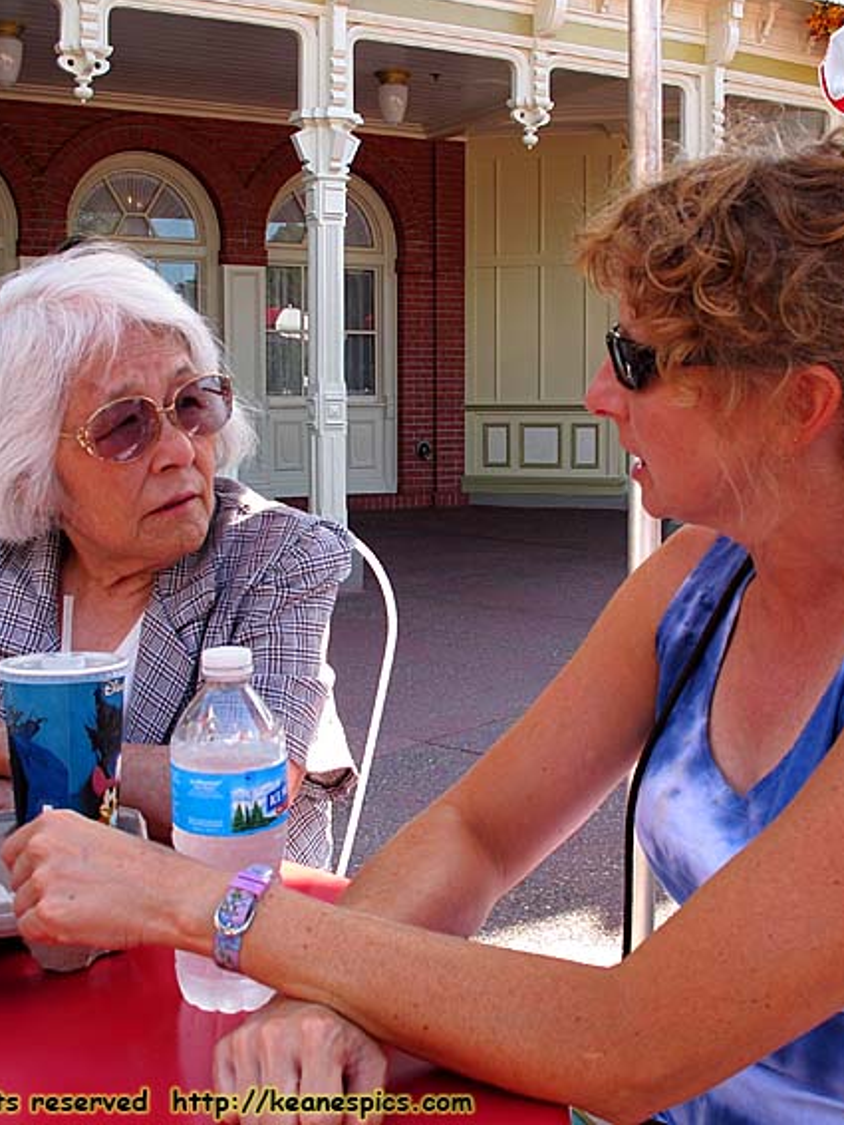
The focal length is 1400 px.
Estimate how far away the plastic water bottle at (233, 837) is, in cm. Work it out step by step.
Edge pixels: (229, 645), (229, 1015)
Actual span ~ 35.9 cm
Span in the image = 1015 - 645 = 370 px
Depth = focal length * actual span / span in the image = 1400 * 35.9 / 370 = 135.8 cm
